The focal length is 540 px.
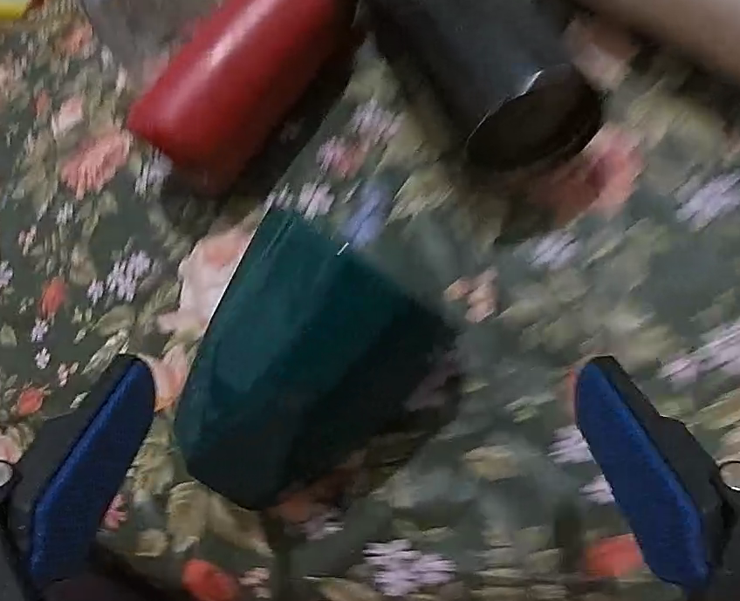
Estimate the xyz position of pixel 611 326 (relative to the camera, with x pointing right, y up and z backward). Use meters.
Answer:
(0.088, -0.012, -0.184)

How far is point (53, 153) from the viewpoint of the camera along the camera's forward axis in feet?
1.027

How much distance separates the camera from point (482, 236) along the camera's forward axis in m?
0.209

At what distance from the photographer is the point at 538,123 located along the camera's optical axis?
18.7 cm

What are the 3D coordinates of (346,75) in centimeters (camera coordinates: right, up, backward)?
(-1.1, 11.1, -25.2)

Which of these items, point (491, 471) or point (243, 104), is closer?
point (491, 471)

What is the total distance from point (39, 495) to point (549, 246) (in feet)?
0.606

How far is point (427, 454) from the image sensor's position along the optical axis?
0.188 metres

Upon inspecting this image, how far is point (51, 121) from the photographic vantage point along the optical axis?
0.329 meters

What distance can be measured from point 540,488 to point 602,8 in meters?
0.222

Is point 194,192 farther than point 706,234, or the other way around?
point 194,192

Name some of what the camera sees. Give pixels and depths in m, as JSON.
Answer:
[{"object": "dark teal cup", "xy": [304, 352], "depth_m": 0.145}]

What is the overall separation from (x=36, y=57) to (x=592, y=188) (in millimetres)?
667

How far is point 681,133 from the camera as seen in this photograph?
7.76 inches

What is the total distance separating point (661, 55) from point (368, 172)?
0.153 meters

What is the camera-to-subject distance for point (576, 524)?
0.543 feet

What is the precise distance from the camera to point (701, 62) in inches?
7.86

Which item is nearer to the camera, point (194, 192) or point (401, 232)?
point (401, 232)
